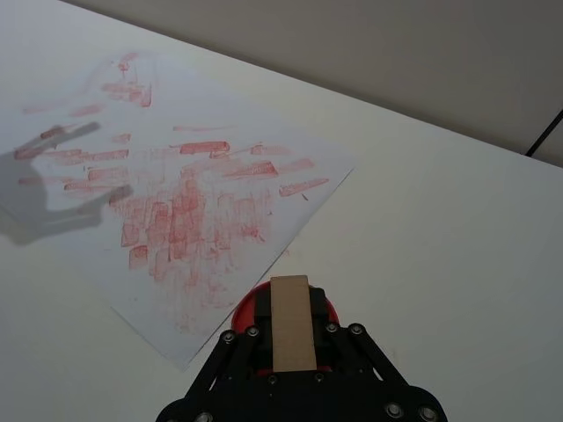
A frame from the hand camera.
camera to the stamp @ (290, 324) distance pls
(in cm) 14.3 centimeters.
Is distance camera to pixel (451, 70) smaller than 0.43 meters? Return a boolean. True
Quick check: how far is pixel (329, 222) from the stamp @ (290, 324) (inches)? 5.1 inches.
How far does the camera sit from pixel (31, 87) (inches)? 13.3 inches.
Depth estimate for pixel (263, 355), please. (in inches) 5.4 inches.
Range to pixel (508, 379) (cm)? 20.3 centimeters.
